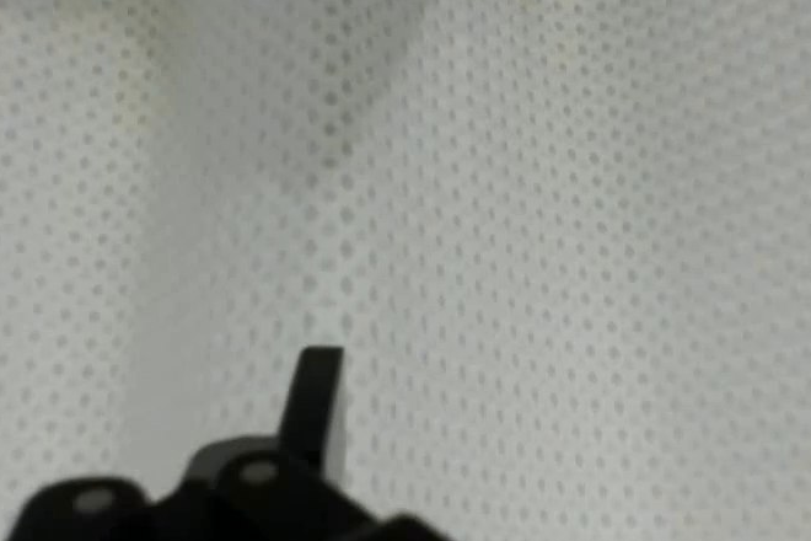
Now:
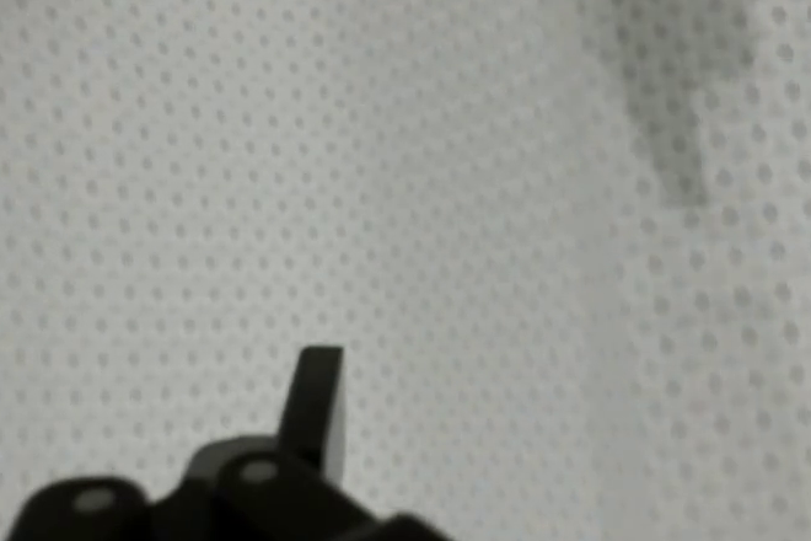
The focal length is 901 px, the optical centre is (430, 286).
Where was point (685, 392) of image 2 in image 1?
out of view
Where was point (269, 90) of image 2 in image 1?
out of view
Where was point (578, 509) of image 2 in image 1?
out of view
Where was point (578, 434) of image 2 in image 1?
out of view
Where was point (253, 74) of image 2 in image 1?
out of view
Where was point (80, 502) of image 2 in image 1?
on the gripper
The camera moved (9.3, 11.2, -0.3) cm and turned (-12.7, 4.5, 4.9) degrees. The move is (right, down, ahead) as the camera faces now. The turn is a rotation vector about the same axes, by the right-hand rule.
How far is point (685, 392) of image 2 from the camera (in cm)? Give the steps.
In image 1: out of view, so can't triangulate
Depth by eye: about 28.3 cm
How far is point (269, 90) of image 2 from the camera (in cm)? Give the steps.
In image 1: out of view, so can't triangulate
Depth by eye: about 30.6 cm
